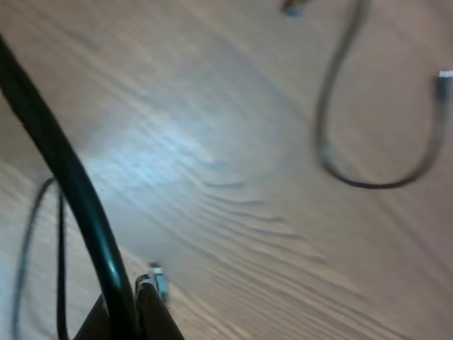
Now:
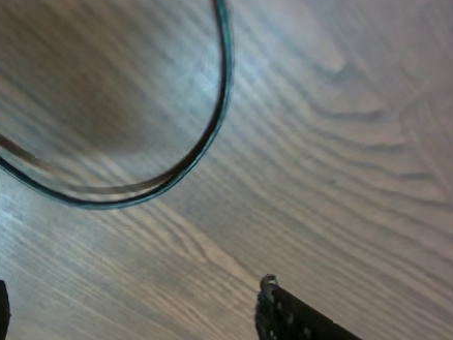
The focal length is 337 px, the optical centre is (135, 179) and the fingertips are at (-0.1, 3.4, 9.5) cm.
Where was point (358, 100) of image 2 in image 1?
[226, 177]
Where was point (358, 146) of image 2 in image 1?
[234, 202]
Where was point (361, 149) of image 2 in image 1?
[236, 204]
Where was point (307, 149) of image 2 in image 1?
[204, 206]
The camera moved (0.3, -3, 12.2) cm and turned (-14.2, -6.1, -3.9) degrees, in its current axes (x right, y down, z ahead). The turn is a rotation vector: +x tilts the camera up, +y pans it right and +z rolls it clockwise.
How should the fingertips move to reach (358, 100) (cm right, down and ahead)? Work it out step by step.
Match in image 1: (226, 177)
Lens distortion: small
Corrected for the turn = (226, 177) rotated by (14.2, 6.1, 3.9) degrees = (272, 98)
Parallax in x = 272 - 358 = -86 px
Pixels from centre = 272 - 135 = 137 px
Depth = (focal length × move right - pixels from centre × move ahead) / parallax = (337 × 0.3 - 137 × 12.2) / (-86) = (101.1 - 1671.4) / (-86) = -1570.3 / (-86) = 18.3 cm
Right of the camera = (x - centre x) × depth / focal length = (358 - 135) × 18.3 / 337 = 12.1 cm
Down from the camera = (y - centre y) × depth / focal length = (100 - 179) × 18.3 / 337 = -4.3 cm
Offset = (right, down, depth) - fingertips = (12.1, -4.3, 18.3) - (-0.1, 3.4, 9.5) = (12.2, -7.7, 8.8) cm
Between the fingers? no
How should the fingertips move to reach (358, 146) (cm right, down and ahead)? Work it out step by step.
Match in image 1: (234, 202)
Lens distortion: small
Corrected for the turn = (234, 202) rotated by (14.2, 6.1, 3.9) degrees = (277, 125)
Parallax in x = 277 - 358 = -81 px
Pixels from centre = 277 - 135 = 142 px
Depth = (focal length × move right - pixels from centre × move ahead) / parallax = (337 × 0.3 - 142 × 12.2) / (-81) = (101.1 - 1732.4) / (-81) = -1631.3 / (-81) = 20.1 cm
Right of the camera = (x - centre x) × depth / focal length = (358 - 135) × 20.1 / 337 = 13.3 cm
Down from the camera = (y - centre y) × depth / focal length = (146 - 179) × 20.1 / 337 = -2.0 cm
Offset = (right, down, depth) - fingertips = (13.3, -2.0, 20.1) - (-0.1, 3.4, 9.5) = (13.4, -5.4, 10.6) cm
Between the fingers? no
